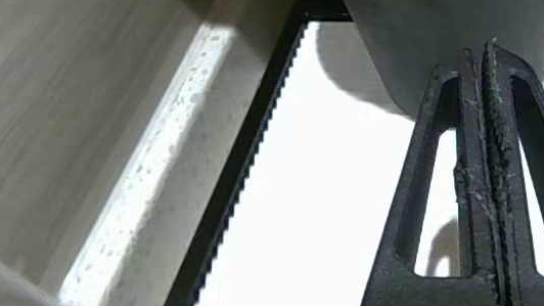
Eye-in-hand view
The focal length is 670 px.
Q1. As seen in the photo, which lies farther from the camera: the spot at <208, 305> or the spot at <188, 105>?
A) the spot at <208, 305> B) the spot at <188, 105>
A1. B)

Q2. From the camera, how far is the spot at <133, 148>?
A) 18.7 in B) 6.9 in C) 11.3 in D) 4.2 in
A2. C)

Q3. Camera distance of the spot at <248, 82>?
A) 26.5 in B) 13.2 in
A3. B)

Q4. Please verify whether the lens is less than 20 in from the spot at <176, 66>.
A) No B) Yes
A4. B)

Q5. Camera distance of the spot at <332, 57>?
A) 10.0 in B) 20.2 in C) 82.9 in D) 40.9 in
A5. A)

Q6. Quick one: depth of the spot at <9, 78>?
A) 17.8 in B) 2.3 in C) 9.1 in D) 4.6 in
A6. C)

Q7. Roughly how far is the spot at <9, 78> from the spot at <248, 82> in the actual scene?
A) 2.0 in B) 5.0 in C) 3.1 in
A7. B)

